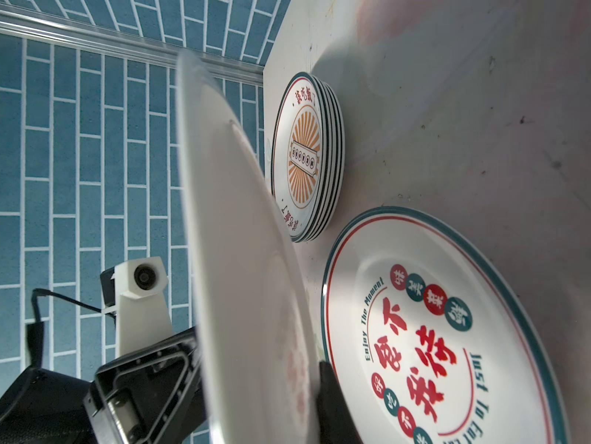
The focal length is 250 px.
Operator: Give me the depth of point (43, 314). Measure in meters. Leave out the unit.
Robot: 0.488
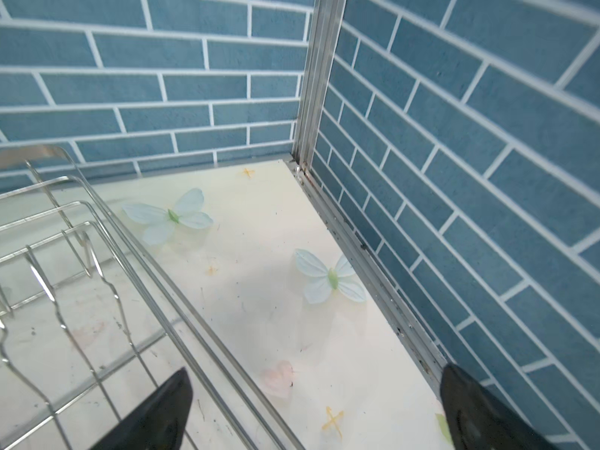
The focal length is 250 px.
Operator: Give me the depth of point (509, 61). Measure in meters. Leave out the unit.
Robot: 0.218
